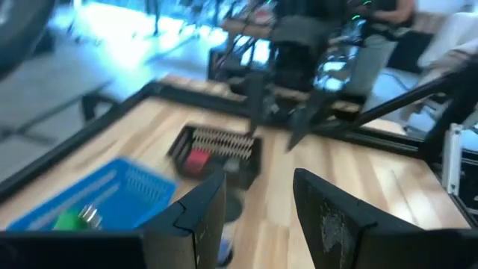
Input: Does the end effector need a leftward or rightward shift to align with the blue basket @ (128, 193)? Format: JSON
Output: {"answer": "left"}
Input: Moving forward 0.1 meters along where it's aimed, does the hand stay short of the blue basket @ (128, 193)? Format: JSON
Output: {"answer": true}
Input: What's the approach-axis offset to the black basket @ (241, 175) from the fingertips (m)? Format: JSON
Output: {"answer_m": 0.247}
